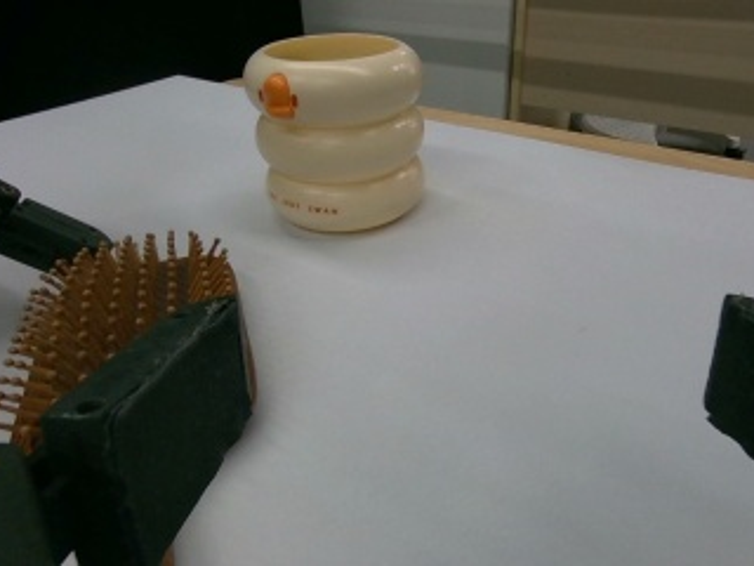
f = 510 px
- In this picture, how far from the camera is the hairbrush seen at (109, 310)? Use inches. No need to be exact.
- 8 inches
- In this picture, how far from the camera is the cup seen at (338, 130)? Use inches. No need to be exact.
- 11 inches
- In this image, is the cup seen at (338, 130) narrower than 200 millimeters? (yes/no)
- yes
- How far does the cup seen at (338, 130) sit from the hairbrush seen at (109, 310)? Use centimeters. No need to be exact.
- 14 centimeters
